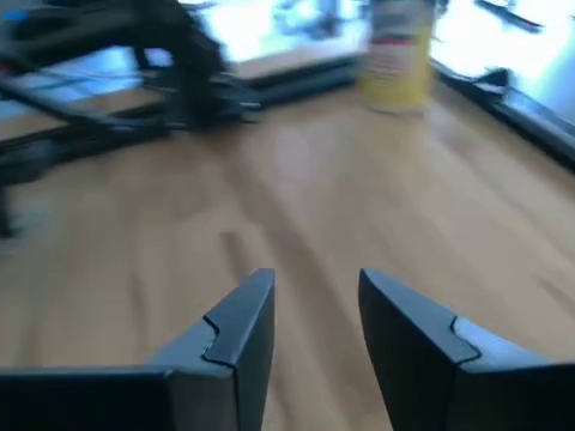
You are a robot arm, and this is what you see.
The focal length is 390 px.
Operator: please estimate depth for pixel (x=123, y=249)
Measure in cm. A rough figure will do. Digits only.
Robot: 42
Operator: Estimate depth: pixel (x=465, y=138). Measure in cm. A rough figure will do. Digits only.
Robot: 51
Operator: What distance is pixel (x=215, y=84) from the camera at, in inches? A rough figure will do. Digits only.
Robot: 21
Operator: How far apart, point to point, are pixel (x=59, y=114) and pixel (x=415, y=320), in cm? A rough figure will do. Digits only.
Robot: 56
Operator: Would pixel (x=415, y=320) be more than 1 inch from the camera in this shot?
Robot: Yes.
